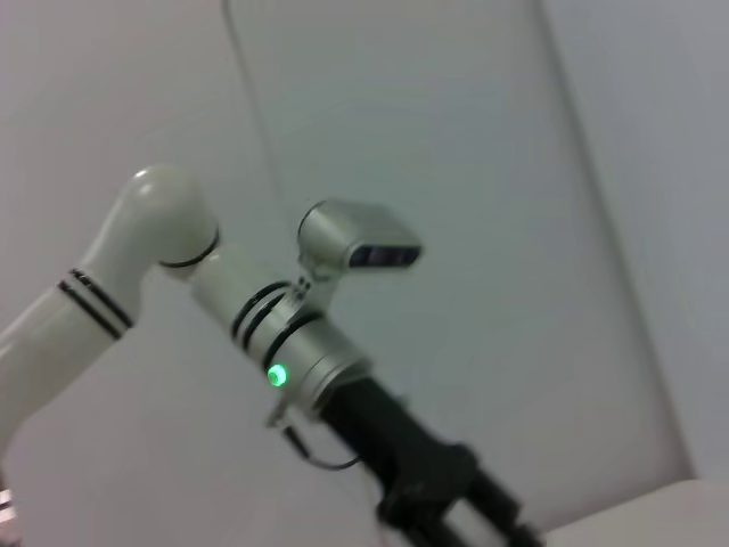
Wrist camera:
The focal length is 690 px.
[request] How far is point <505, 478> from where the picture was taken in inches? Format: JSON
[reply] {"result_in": 34.1}
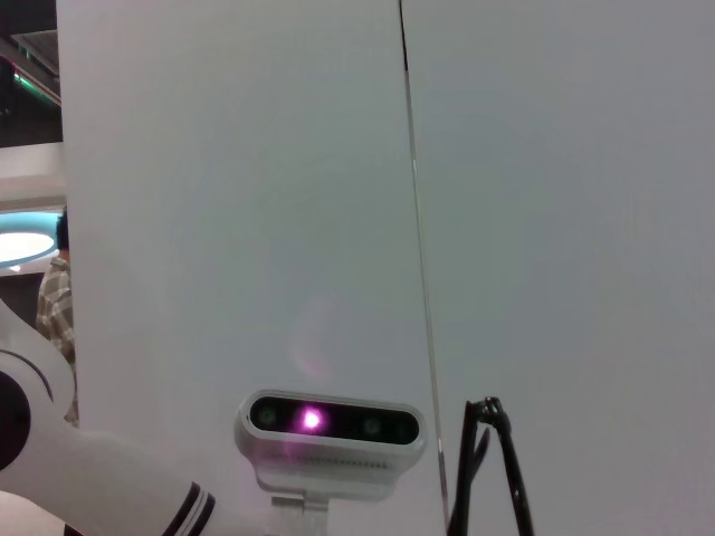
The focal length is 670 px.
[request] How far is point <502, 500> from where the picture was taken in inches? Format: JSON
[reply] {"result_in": 28.3}
